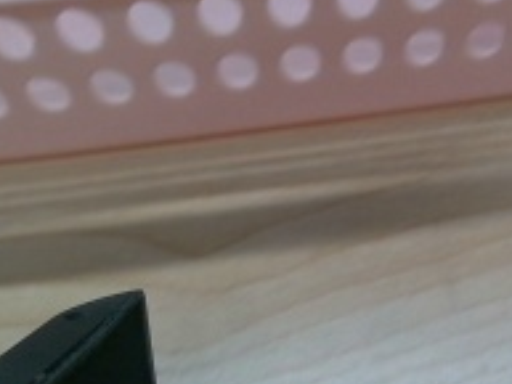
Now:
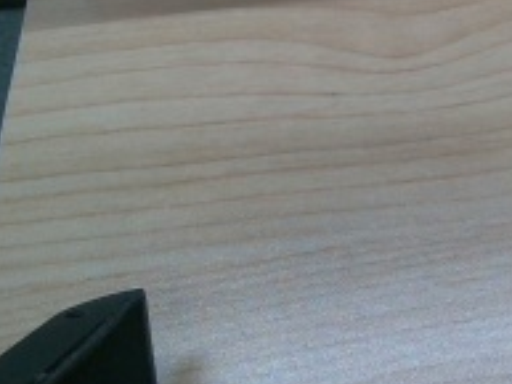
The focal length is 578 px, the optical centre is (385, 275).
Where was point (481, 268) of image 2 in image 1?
out of view
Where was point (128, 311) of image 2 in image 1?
on the gripper
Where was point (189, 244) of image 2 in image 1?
out of view
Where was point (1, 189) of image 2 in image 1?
out of view
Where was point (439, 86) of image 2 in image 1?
out of view
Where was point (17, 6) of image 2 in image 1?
hidden
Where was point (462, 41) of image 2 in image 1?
[250, 329]
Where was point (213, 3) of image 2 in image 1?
[8, 278]
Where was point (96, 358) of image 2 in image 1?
on the gripper
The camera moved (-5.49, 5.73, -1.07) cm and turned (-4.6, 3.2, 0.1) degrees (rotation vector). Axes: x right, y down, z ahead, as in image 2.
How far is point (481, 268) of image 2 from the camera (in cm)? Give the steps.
Match in image 1: out of view, so can't triangulate
Estimated depth ≈ 10.8 cm
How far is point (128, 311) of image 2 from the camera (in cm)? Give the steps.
Match in image 1: it moves with the camera, so can't triangulate
Estimated depth ≈ 7.7 cm
